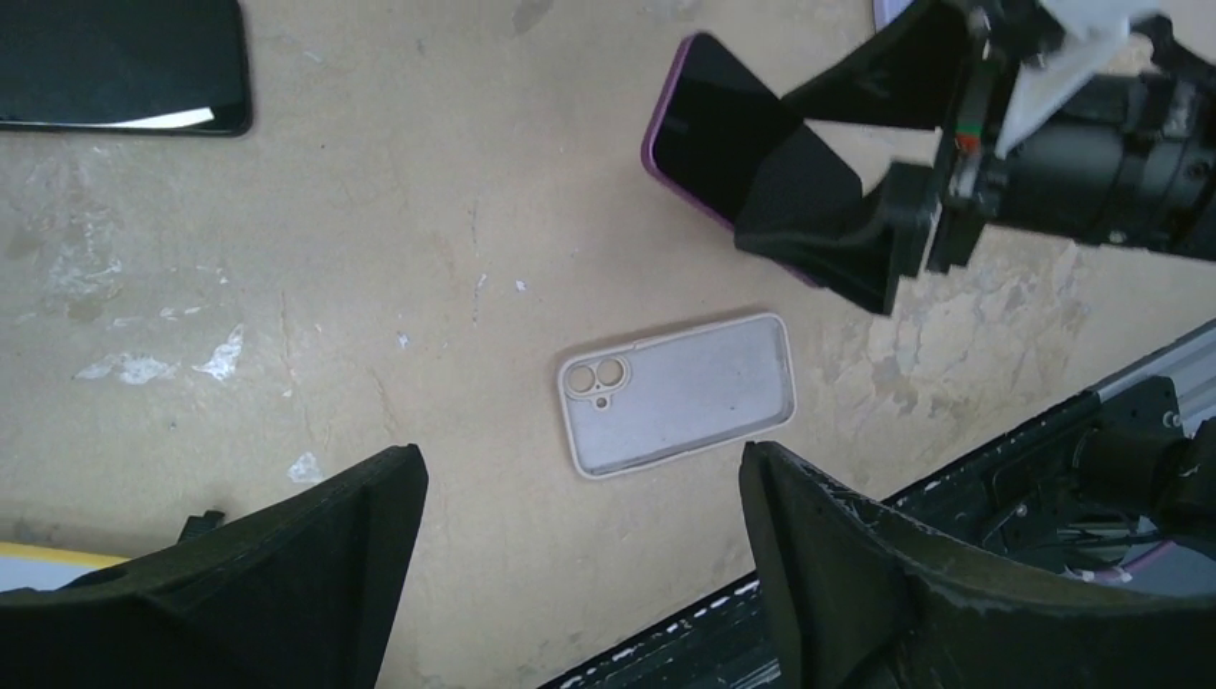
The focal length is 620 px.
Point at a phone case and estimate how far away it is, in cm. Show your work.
Position in the image: (677, 394)
Edge pixels: (565, 422), (790, 370)
Size in the image = √((790 − 565)² + (422 − 370)²) = 231 px
Real size ≈ 15.2 cm
Depth = focal length × real size ÷ size in the image = 620 × 15.2 ÷ 231 = 40.8 cm
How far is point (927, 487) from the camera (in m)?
0.449
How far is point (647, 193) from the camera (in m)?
0.369
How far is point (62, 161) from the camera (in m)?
0.283
